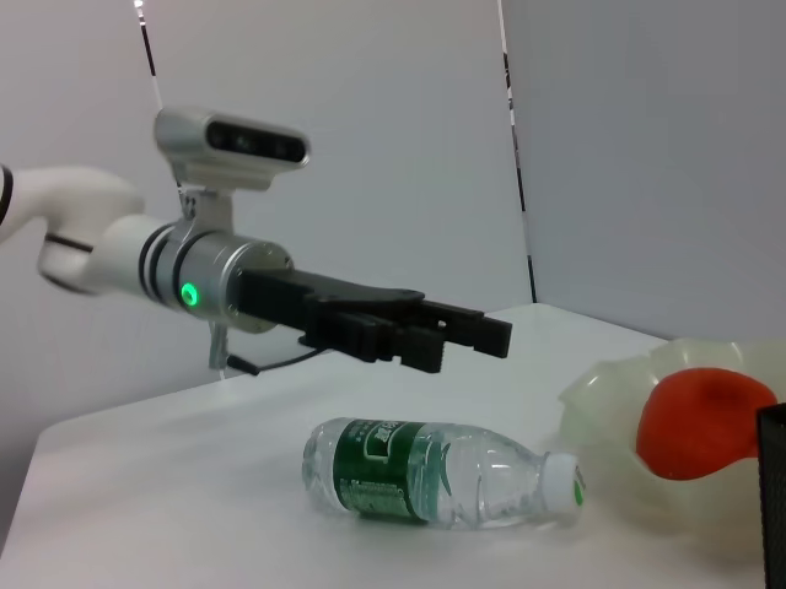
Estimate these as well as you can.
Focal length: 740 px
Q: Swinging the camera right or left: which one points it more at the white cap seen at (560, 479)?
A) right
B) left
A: A
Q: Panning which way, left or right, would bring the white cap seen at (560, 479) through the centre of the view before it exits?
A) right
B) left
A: A
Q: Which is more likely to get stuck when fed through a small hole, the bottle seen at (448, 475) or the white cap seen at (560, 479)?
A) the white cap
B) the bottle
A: B
